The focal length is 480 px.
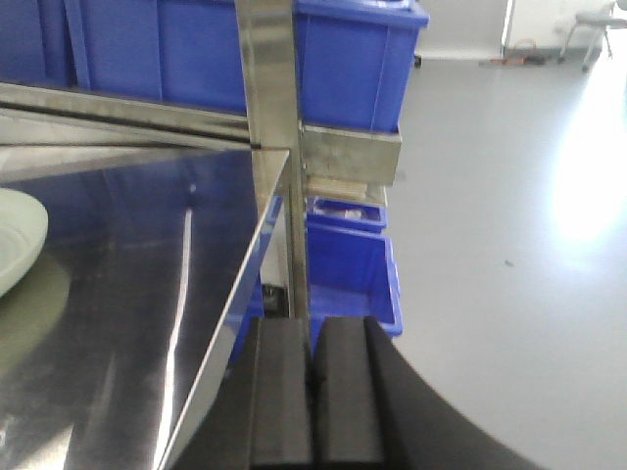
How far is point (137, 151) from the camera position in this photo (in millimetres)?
621

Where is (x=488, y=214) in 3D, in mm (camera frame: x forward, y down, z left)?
(2069, -19, -742)

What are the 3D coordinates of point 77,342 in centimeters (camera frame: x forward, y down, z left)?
(30.9, 7.8, 14.9)

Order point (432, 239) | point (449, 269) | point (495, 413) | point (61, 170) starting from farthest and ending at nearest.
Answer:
point (432, 239), point (449, 269), point (495, 413), point (61, 170)

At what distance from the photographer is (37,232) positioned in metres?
0.390

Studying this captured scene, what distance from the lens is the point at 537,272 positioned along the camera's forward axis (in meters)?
1.720

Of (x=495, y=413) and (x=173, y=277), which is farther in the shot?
(x=495, y=413)

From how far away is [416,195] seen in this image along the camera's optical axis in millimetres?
2221

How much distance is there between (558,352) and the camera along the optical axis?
138.9 cm

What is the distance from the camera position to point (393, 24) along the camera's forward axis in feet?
1.948

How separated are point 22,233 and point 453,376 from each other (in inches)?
46.09

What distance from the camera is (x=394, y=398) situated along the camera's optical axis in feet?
0.272

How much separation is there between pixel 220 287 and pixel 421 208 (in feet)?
6.053

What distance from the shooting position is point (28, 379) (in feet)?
0.955

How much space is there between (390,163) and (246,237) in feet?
1.011

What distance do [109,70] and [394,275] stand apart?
0.714 m

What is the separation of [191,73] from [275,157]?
182mm

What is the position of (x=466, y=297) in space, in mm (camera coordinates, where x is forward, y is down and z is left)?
(1598, 256, -502)

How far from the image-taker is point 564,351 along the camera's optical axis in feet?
4.570

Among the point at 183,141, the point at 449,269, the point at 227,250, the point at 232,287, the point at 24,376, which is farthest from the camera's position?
the point at 449,269

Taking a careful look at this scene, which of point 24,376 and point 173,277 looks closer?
point 24,376

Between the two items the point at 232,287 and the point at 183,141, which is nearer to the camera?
the point at 232,287

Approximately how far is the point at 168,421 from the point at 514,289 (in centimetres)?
157.3
